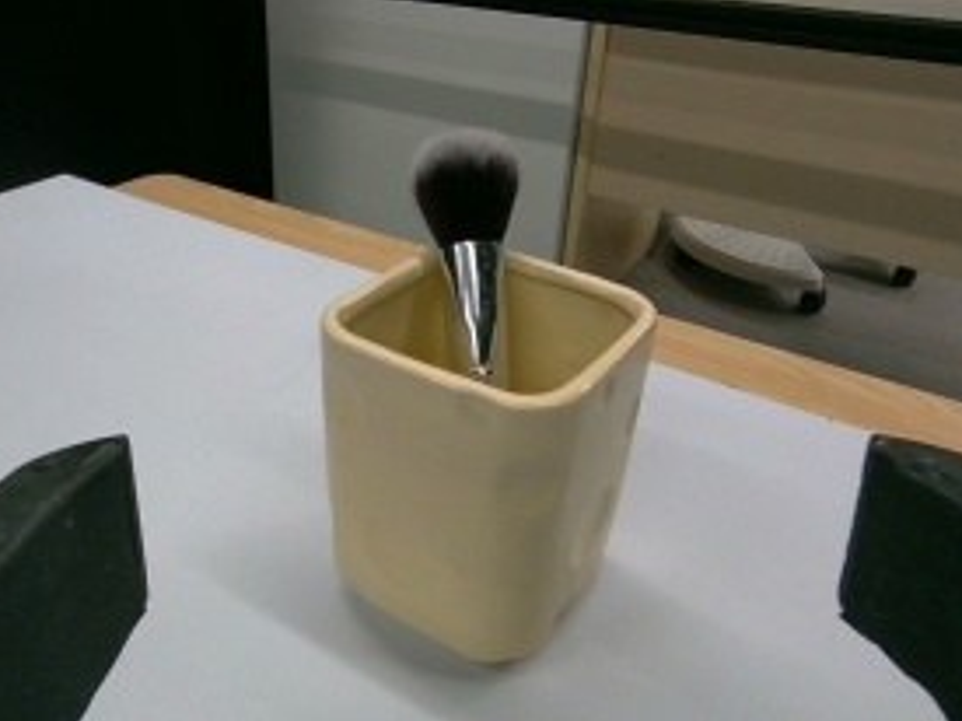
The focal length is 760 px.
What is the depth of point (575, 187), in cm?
146.5
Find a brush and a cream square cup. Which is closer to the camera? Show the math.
Brush: pixel (467, 166), depth: about 23.5 cm
Cream square cup: pixel (474, 470), depth: about 20.0 cm
Compare the depths: 20.0 < 23.5
Closer to the camera: cream square cup
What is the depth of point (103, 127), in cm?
132.4
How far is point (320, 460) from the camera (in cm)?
33.9
